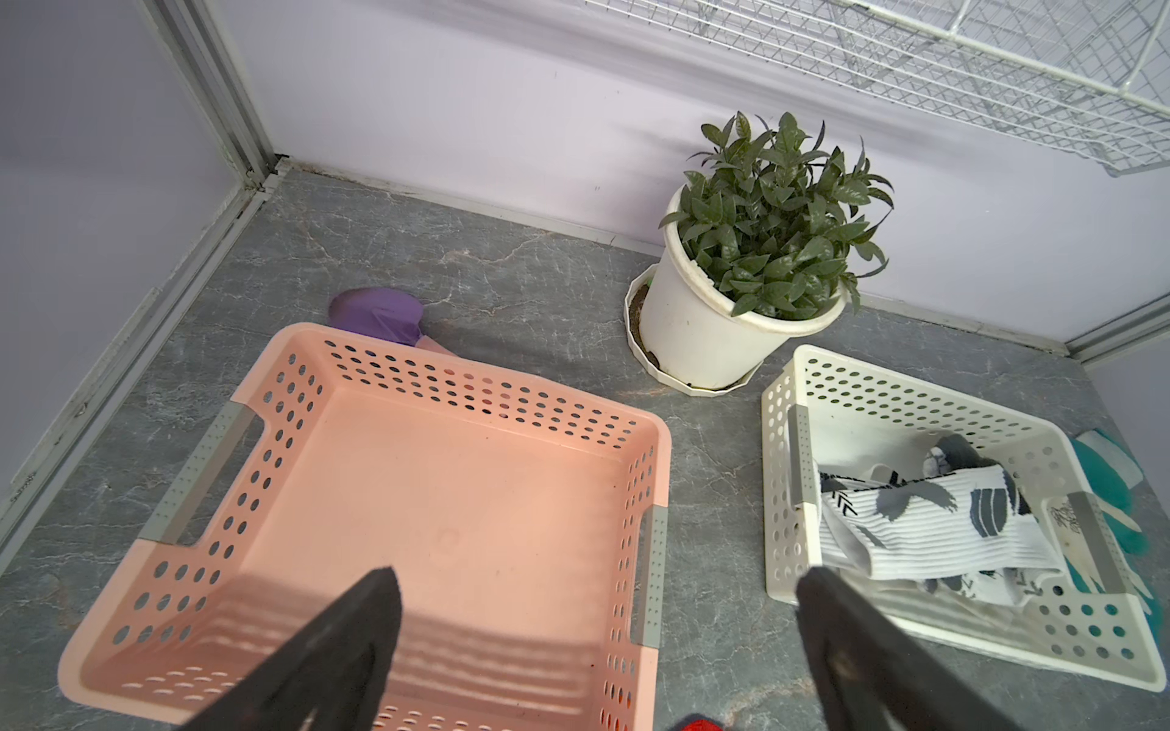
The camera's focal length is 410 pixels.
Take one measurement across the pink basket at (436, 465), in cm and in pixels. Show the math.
True span ≈ 30.3 cm
Edges: (151, 518), (663, 546)
Span in pixels = √((663 - 151)² + (546 - 518)²) = 513 px
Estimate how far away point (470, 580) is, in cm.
31.5
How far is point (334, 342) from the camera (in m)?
0.311
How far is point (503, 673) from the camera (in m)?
0.293
